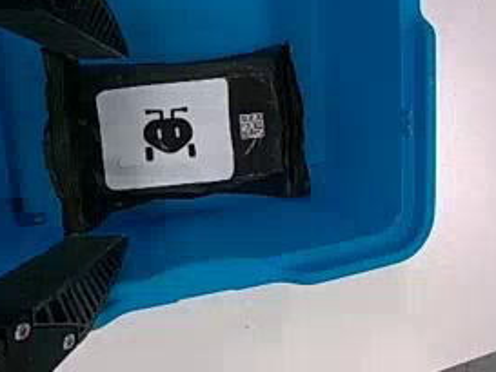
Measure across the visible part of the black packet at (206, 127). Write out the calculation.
True size ≈ 13.5 cm
Edges: (44, 143), (302, 118)
Size in the image = √((302 − 44)² + (143 − 118)²) = 259 px
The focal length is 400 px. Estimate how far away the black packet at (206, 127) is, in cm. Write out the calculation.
Distance = focal length × true size / size in the image = 400 × 13.5 / 259 = 20.8 cm
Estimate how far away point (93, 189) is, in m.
0.198
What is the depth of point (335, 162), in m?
0.247
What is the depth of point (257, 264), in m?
0.181
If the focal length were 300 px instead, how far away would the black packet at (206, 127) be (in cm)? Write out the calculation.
Distance = focal length × true size / size in the image = 300 × 13.5 / 259 = 15.6 cm
